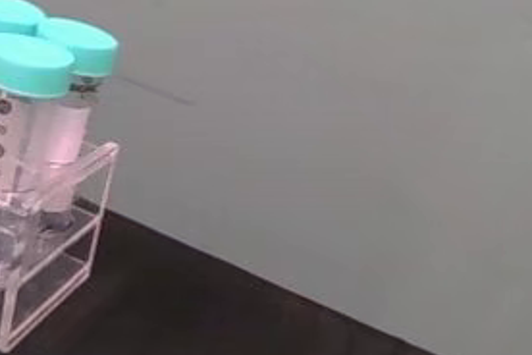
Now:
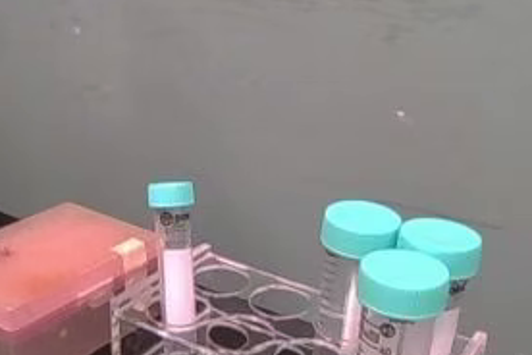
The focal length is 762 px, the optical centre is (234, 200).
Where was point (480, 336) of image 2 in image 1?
[111, 146]
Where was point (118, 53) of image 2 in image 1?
out of view
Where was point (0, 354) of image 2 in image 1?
out of view
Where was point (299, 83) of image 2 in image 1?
out of view
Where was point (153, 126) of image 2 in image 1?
out of view
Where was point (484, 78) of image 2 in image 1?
out of view
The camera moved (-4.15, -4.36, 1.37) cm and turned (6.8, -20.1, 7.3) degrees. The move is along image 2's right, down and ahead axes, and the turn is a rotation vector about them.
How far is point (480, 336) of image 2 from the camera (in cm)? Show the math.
Same point in image 1: (111, 146)
Lens distortion: small
Without the rotation = (111, 146) rotated by (-6.8, 20.1, -7.3) degrees = (381, 236)
Disparity in y = 236 − 336 = -100 px
Pixels from centre = 236 − 200 = 36 px
Depth = (focal length × move down − pixels from centre × move ahead) / disparity = (762 × (-4.36) − 36 × 1.37) / (-100) = (-3322.32 − 49.32) / (-100) = -3371.64 / (-100) = 33.7 cm
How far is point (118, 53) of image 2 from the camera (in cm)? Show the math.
Same point in image 1: out of view, so can't triangulate
Depth by eye ≈ 86.8 cm
